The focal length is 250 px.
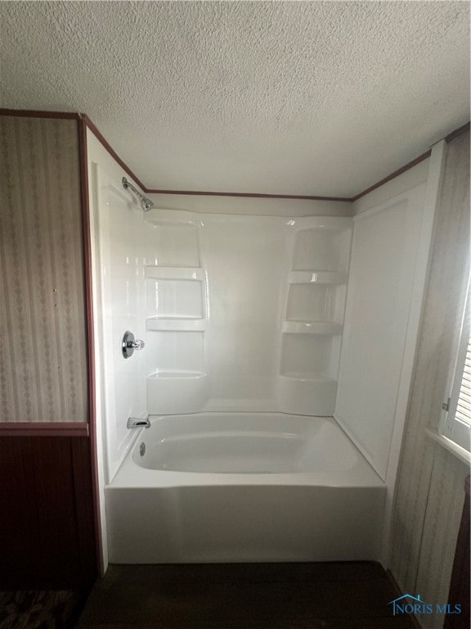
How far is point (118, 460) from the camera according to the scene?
135cm

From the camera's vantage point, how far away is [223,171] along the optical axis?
1413 millimetres

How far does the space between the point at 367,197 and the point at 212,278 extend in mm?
1207

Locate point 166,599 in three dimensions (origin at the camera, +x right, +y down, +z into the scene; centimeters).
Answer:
(-31, 129, 111)

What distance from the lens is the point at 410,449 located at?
115 cm

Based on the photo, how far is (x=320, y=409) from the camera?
196cm

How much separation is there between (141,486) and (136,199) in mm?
1651

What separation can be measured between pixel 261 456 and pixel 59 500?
1372 mm

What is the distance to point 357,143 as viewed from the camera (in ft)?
3.53

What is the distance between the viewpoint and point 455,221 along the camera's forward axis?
963mm

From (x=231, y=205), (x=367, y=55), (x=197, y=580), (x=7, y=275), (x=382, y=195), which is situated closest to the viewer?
(x=367, y=55)

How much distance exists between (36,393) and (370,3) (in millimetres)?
1602

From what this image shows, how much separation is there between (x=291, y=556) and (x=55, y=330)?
1601 millimetres

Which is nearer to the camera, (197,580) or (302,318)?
(197,580)

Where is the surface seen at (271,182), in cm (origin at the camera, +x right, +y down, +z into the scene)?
(23, -84, 155)

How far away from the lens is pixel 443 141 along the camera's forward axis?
1.00 m

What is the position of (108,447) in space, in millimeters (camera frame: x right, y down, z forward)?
(-630, 658, 1214)

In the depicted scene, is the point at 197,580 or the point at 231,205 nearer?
the point at 197,580

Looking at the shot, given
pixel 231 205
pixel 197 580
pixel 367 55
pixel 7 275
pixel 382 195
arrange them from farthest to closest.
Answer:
1. pixel 231 205
2. pixel 382 195
3. pixel 197 580
4. pixel 7 275
5. pixel 367 55

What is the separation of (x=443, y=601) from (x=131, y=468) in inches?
57.3

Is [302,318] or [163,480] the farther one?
[302,318]

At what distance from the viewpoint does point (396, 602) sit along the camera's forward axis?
111cm

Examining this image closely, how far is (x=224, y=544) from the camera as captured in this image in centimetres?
126
